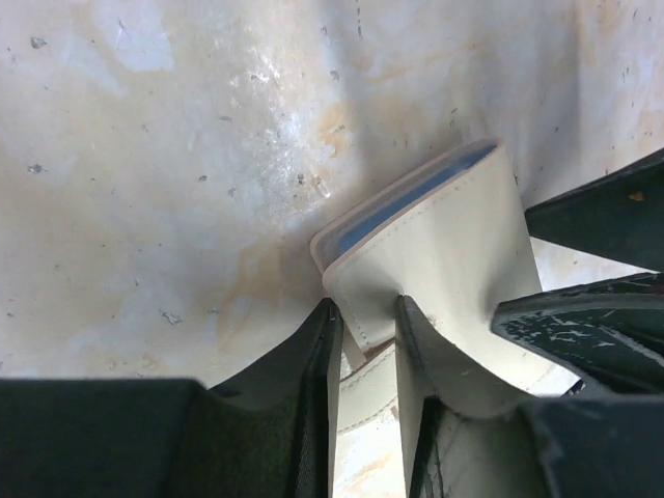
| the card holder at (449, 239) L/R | Right |
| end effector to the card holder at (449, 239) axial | 0.6 inches |
